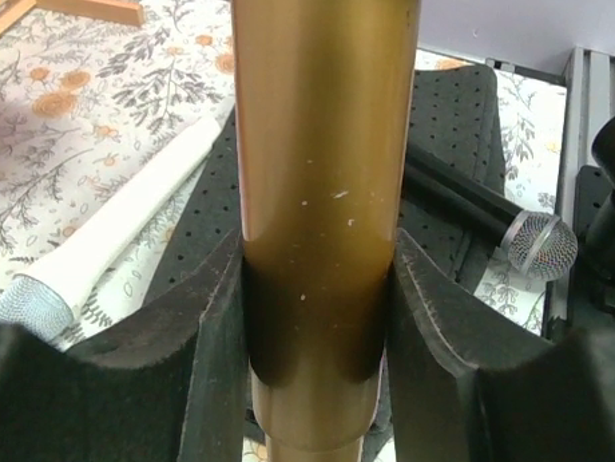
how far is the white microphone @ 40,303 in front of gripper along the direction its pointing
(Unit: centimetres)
~7.7 cm.
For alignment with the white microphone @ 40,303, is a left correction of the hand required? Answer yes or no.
Yes.
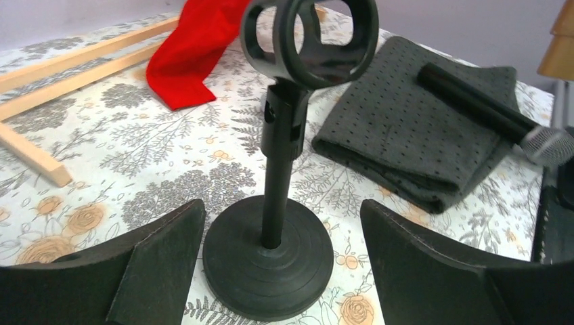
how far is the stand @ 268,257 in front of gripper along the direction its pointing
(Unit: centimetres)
~1.2 cm.
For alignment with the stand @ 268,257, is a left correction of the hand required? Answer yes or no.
Yes.
